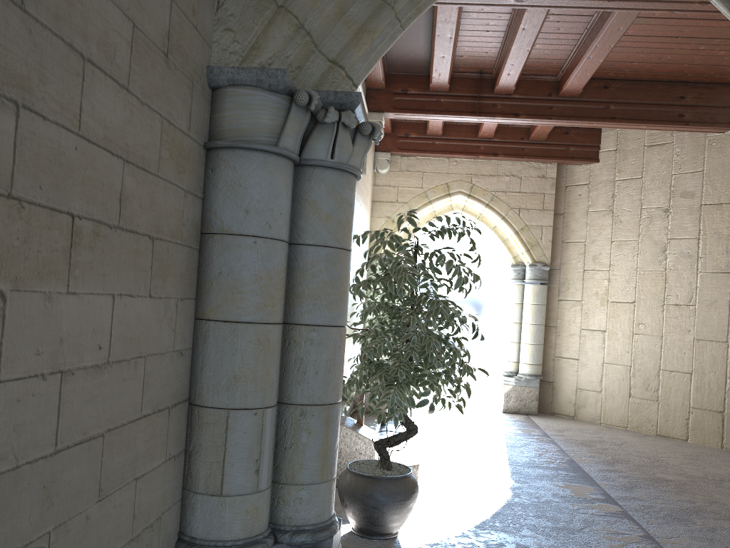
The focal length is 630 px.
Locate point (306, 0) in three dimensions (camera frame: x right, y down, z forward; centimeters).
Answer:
(-16, -82, 170)

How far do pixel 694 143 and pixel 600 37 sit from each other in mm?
2527

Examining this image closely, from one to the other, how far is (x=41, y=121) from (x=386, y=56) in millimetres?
4940

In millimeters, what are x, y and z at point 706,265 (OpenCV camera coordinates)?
(3378, -372, 6240)

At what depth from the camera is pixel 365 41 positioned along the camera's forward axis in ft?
6.07

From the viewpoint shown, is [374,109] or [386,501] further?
[374,109]

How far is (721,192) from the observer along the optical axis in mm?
6176

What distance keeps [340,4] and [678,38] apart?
13.4ft

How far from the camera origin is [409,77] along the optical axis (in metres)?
5.87

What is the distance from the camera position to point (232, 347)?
1.68 metres

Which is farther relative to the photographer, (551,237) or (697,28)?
(551,237)

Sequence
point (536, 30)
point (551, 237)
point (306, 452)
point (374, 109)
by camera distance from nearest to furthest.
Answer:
point (306, 452) < point (536, 30) < point (374, 109) < point (551, 237)

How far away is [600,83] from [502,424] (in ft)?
11.2

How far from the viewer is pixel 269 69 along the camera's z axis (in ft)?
5.51

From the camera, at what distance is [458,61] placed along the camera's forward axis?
18.3ft

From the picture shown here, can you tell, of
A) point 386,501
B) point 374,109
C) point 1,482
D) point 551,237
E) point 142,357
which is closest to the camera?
point 1,482

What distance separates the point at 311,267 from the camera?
183 centimetres

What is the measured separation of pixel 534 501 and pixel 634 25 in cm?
350

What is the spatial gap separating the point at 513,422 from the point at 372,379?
4031 mm

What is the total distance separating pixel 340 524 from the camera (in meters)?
2.08

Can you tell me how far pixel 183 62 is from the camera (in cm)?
153

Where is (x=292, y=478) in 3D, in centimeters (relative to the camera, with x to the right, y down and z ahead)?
(-21, 51, 183)
